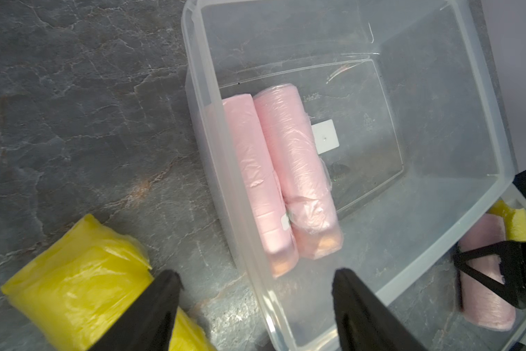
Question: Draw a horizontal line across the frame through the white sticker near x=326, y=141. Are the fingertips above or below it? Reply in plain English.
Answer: In the frame, the fingertips are below the white sticker near x=326, y=141.

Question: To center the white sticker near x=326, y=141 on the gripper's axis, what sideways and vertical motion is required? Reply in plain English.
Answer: Go 3.3 inches to the right and 0.9 inches down.

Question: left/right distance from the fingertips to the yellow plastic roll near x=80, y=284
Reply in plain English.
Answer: Should be 3.5 inches to the left.

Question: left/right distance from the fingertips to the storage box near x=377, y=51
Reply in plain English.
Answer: Should be 6.6 inches to the right.

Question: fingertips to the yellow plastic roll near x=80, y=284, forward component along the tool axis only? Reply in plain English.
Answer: About 0.7 inches along the axis.

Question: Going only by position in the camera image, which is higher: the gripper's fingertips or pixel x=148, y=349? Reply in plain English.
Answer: The gripper's fingertips are higher in the camera image.

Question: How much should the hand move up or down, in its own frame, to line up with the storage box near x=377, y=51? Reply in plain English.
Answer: Shift 2.3 inches up to line up.

